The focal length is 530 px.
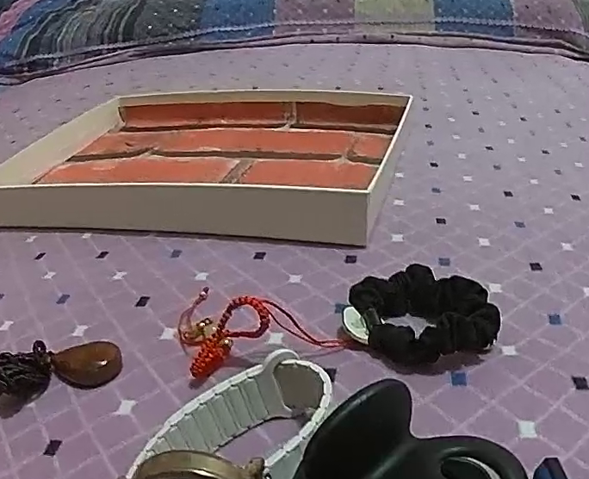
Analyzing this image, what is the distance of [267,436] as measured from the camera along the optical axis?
0.604ft

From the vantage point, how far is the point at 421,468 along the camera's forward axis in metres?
0.100

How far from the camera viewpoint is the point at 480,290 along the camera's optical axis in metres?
0.228

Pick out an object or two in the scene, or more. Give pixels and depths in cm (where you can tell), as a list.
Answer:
- white-strap watch (234,457)
- black scrunchie (432,314)
- brown pendant (78,363): 21.8 cm
- red cord charm (225,331)

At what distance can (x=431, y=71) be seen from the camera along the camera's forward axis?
2.485 feet

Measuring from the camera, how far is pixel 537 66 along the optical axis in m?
0.836

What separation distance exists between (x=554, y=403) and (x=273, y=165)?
11.77 inches

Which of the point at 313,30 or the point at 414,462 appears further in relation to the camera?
the point at 313,30

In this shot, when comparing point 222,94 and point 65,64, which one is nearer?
point 222,94

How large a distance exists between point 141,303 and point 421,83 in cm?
51.1

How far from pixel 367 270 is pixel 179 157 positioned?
248 mm

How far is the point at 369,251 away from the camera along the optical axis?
1.001 feet

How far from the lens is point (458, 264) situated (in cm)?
28.6

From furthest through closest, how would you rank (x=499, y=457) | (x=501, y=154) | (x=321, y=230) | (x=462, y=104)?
(x=462, y=104)
(x=501, y=154)
(x=321, y=230)
(x=499, y=457)

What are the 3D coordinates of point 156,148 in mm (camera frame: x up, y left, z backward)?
(89, 133, -493)

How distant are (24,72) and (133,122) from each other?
83.5 centimetres

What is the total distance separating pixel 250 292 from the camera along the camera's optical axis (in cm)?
27.3

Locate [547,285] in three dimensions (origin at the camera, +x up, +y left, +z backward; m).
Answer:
(-0.022, -0.134, -0.261)
